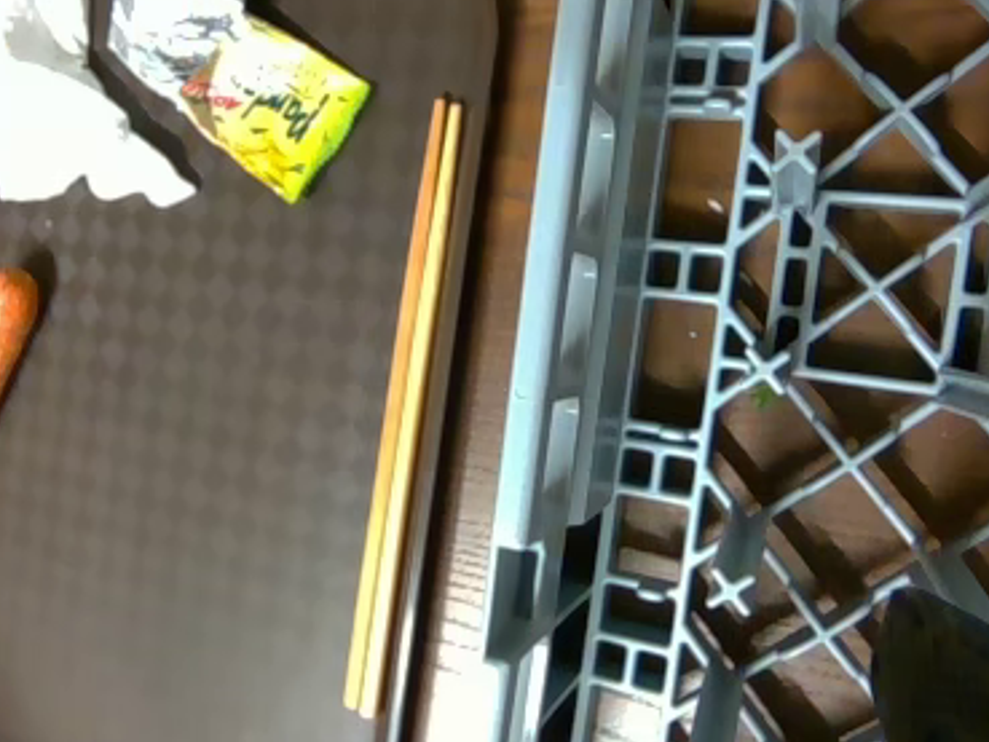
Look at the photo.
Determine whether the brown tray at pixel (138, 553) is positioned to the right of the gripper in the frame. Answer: no
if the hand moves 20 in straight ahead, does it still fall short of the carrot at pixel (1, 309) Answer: no
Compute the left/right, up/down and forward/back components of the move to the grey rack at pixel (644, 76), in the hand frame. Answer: right: 2.5 in, then up: 1.5 in, then forward: 8.0 in
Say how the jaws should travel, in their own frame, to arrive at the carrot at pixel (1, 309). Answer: left: 7.7 in, then down: 2.9 in, then forward: 11.3 in
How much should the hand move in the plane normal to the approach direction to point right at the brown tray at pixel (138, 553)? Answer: left: 5.2 in, then down: 6.8 in
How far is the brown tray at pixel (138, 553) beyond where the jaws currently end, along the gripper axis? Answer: around 9.6 in
